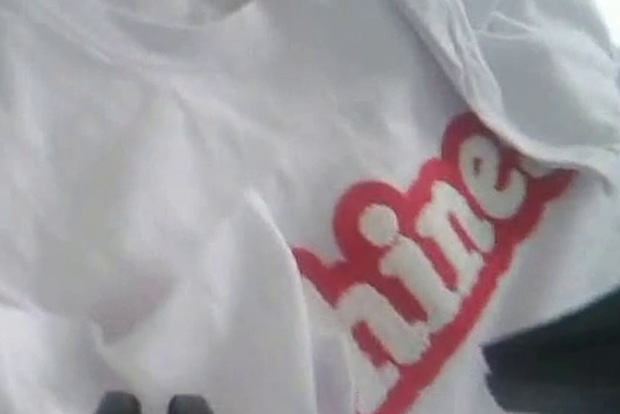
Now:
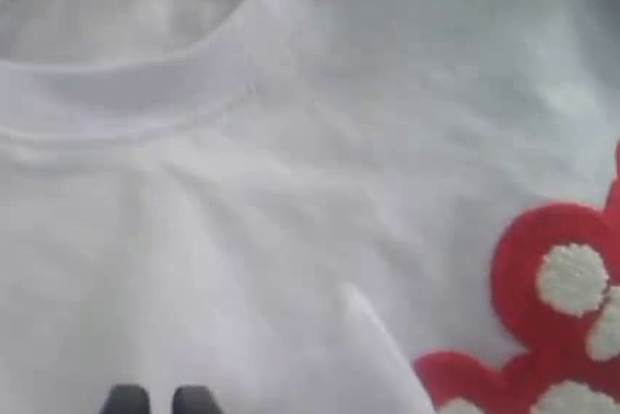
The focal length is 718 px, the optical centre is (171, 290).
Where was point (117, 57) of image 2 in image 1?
[156, 19]
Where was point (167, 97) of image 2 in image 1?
[179, 51]
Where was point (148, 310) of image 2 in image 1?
[144, 164]
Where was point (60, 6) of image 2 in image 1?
out of view
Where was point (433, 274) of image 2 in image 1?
[305, 200]
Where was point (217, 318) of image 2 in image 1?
[181, 182]
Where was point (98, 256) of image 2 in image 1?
[122, 125]
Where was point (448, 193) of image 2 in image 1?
[322, 159]
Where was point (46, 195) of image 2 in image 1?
[100, 81]
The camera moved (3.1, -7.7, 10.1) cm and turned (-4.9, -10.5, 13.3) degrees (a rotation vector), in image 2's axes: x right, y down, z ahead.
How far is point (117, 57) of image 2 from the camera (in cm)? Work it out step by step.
Same point in image 1: (156, 19)
Lens distortion: small
Corrected for the turn = (156, 19) rotated by (4.9, 10.5, -13.3) degrees = (217, -59)
Shift in y = -59 - 57 = -116 px
Pixels from centre = -59 - 290 = -349 px
Depth = (focal length * move down - pixels from centre * move ahead) / shift = (718 * (-7.7) - (-349) * 10.1) / (-116) = (-5528.6 - (-3524.9)) / (-116) = -2003.7 / (-116) = 17.3 cm
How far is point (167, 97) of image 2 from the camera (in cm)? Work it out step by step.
Same point in image 1: (179, 51)
Lens distortion: small
Corrected for the turn = (179, 51) rotated by (4.9, 10.5, -13.3) degrees = (248, -33)
Shift in y = -33 - 97 = -130 px
Pixels from centre = -33 - 290 = -323 px
Depth = (focal length * move down - pixels from centre * move ahead) / shift = (718 * (-7.7) - (-323) * 10.1) / (-130) = (-5528.6 - (-3262.3)) / (-130) = -2266.3 / (-130) = 17.4 cm
